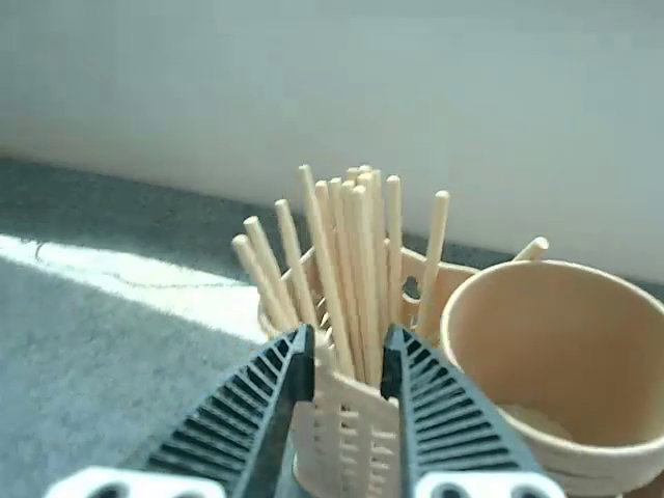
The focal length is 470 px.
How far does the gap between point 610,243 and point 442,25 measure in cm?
23.5

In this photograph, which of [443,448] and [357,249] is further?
[357,249]

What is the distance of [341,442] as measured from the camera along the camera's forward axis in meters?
0.208

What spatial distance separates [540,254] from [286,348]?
10.1 centimetres

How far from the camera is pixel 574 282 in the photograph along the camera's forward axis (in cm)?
17.0

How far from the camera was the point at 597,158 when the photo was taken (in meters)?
0.360

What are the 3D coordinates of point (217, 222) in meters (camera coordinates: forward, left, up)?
(0.474, 0.128, 0.027)

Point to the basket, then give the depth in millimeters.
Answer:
(342, 425), 197 millimeters

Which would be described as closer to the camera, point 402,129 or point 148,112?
point 402,129

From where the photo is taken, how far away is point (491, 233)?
1.436 feet

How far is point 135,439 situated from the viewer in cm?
30.6

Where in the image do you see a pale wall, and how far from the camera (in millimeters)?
[332,73], 378 millimeters

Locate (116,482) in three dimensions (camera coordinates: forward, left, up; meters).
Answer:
(0.070, 0.034, -0.035)

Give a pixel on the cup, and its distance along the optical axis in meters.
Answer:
[550, 353], 0.189 meters

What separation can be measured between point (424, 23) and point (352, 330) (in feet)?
0.774

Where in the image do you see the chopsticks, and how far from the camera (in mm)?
[353,259], 201 mm

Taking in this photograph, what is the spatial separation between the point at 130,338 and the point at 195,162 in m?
0.202

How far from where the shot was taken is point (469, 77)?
347mm

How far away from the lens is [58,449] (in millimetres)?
300

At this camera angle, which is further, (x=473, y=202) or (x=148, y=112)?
(x=148, y=112)

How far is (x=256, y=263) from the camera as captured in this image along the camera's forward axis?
17.1 centimetres
